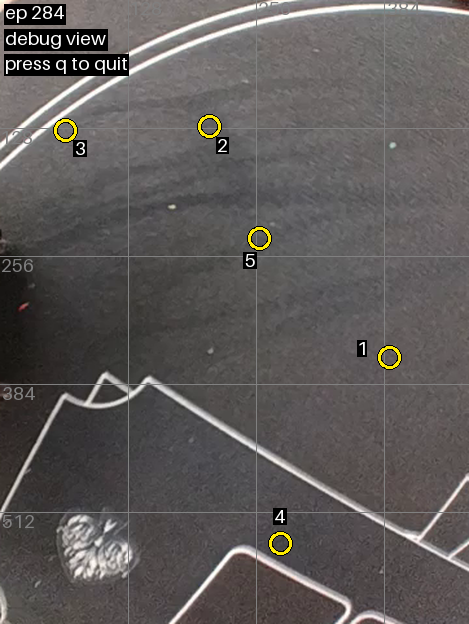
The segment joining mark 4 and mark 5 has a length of six centimetres.
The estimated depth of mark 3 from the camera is nine centimetres.
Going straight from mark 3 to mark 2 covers three centimetres.
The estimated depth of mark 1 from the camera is nine centimetres.
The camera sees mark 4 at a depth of nine centimetres.
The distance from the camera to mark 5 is nine centimetres.
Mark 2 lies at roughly nine centimetres from the camera.
